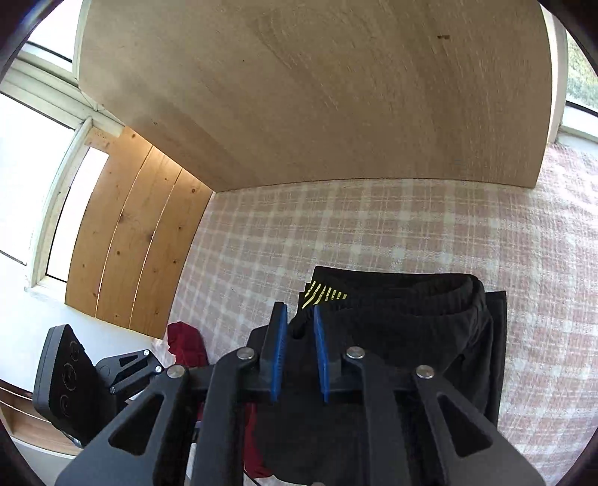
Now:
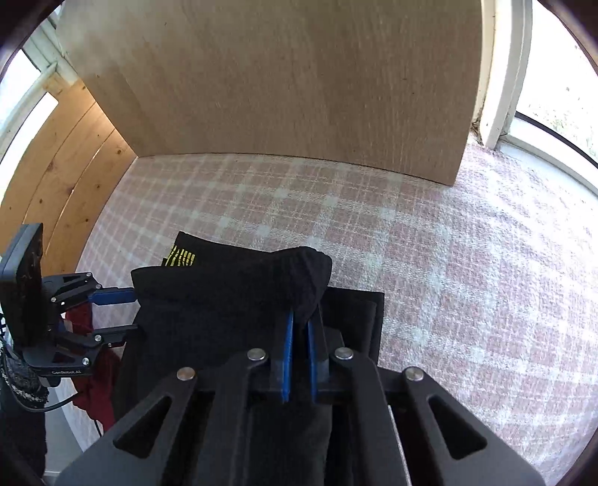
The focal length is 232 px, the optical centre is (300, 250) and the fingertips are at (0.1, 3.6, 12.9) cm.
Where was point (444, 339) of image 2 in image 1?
[545, 318]
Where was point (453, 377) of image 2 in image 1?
[553, 346]
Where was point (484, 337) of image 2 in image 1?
[571, 311]
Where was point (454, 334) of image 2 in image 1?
[552, 313]
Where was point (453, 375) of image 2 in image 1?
[553, 345]
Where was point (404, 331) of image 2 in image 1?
[520, 317]
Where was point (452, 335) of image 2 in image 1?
[551, 314]
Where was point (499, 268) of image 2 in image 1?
[575, 253]
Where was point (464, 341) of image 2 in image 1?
[558, 317]
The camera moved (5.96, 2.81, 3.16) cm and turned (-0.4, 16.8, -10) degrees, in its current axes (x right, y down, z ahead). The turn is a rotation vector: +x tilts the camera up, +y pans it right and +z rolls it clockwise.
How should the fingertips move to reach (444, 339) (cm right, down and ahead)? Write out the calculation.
Match in image 1: (545, 318)
Lens distortion: too large to triangulate
Estimated depth ~ 12.1 cm
Right of the camera ~ 9.3 cm
Down from the camera ~ 5.8 cm
Offset = (right, down, depth) - fingertips = (9.3, 5.8, 12.1) - (0.1, 3.6, 12.9) = (9.2, 2.2, -0.8) cm
Between the fingers? no
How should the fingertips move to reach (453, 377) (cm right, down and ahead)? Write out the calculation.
Match in image 1: (553, 346)
Lens distortion: too large to triangulate
Estimated depth ~ 10.9 cm
Right of the camera ~ 9.9 cm
Down from the camera ~ 8.2 cm
Offset = (right, down, depth) - fingertips = (9.9, 8.2, 10.9) - (0.1, 3.6, 12.9) = (9.8, 4.6, -2.0) cm
Between the fingers? no
